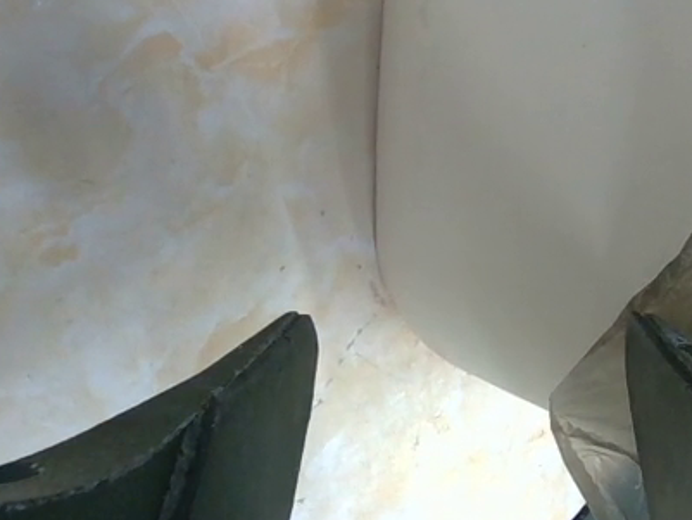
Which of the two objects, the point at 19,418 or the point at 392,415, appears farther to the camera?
the point at 392,415

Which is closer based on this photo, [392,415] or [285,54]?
[285,54]

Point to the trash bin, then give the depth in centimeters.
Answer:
[520, 114], 15.5 centimeters

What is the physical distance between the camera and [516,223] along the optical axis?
16.6cm

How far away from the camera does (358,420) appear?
0.231 m

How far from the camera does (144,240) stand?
17.2cm

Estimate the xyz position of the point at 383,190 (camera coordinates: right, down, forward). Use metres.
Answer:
(0.011, -0.019, 0.204)

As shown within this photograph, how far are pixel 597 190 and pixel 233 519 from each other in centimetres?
9.2

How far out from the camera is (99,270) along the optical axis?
167mm

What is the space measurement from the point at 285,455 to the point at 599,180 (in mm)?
79

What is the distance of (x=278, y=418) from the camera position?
12.6 centimetres

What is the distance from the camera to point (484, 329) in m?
0.194

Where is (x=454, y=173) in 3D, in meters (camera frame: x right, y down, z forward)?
(0.026, -0.021, 0.176)

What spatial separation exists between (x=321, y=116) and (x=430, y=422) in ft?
0.380

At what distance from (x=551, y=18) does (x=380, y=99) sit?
0.208 feet

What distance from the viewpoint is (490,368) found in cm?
20.3

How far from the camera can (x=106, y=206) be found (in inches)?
6.48

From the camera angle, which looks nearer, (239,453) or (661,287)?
(239,453)
